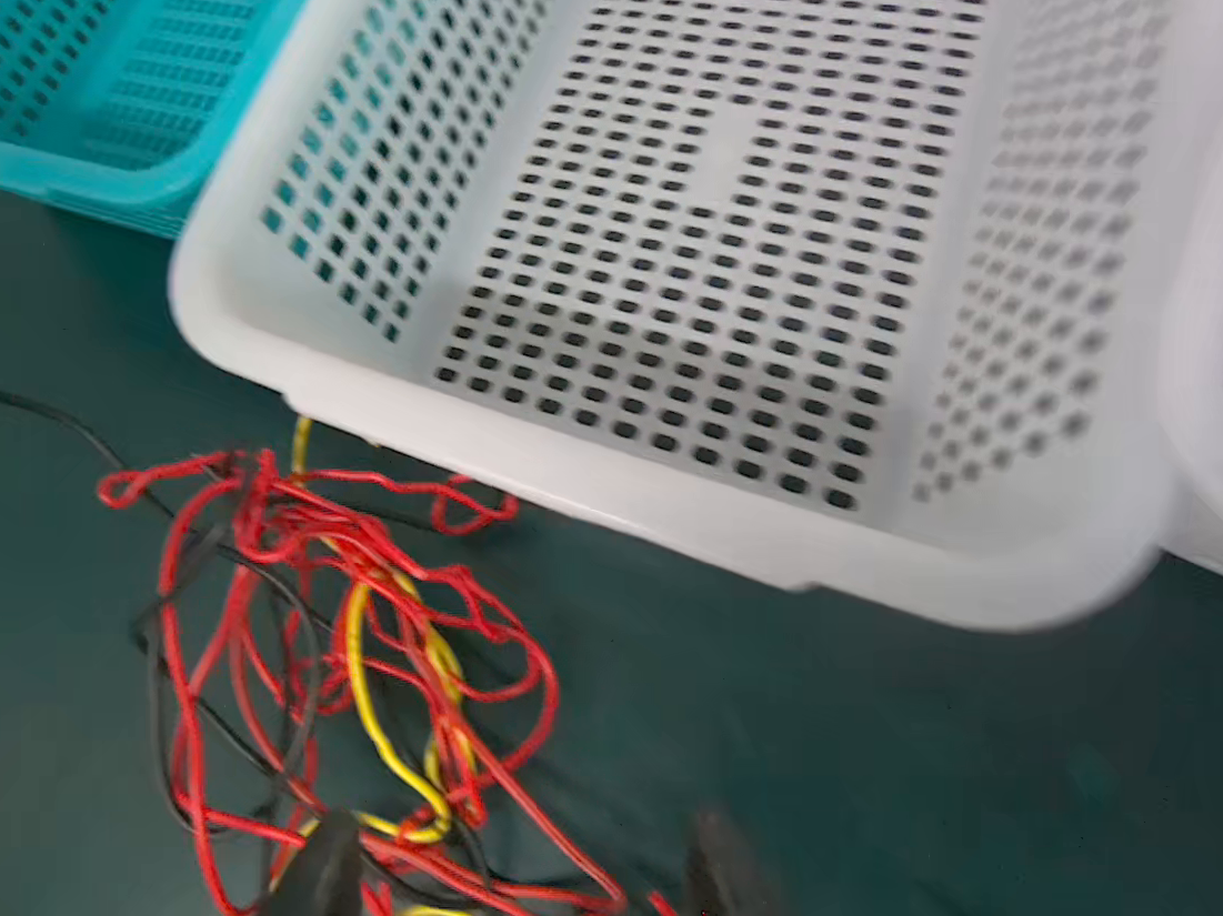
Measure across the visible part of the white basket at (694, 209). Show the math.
Physical span ≈ 25.8 cm
Edge pixels: (272, 71), (1184, 214)
Apparent span = √((1184 − 272)² + (214 − 71)²) = 923 px
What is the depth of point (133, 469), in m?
0.339
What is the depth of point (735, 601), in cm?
26.2
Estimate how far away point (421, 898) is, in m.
0.243
